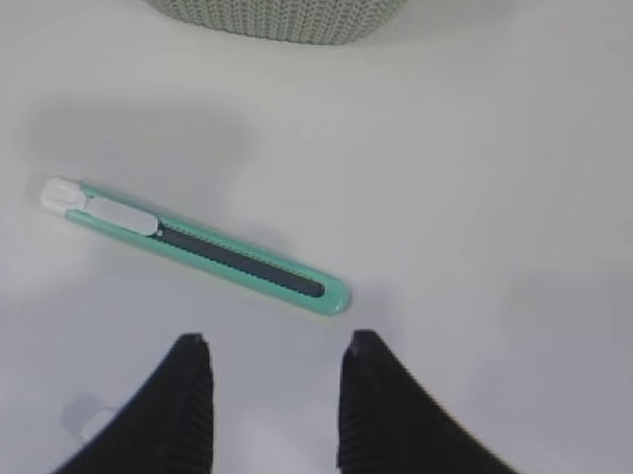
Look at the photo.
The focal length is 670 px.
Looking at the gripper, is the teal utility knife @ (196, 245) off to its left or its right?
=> left
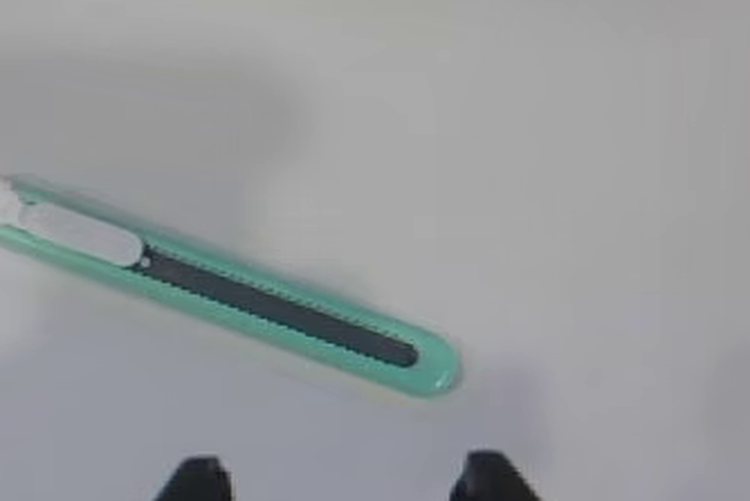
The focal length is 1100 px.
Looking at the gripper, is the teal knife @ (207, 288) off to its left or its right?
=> left
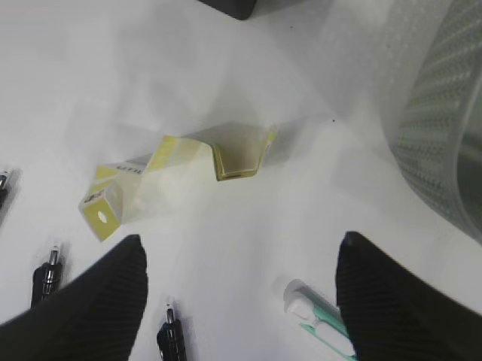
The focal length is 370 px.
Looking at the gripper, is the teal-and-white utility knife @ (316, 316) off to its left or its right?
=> right
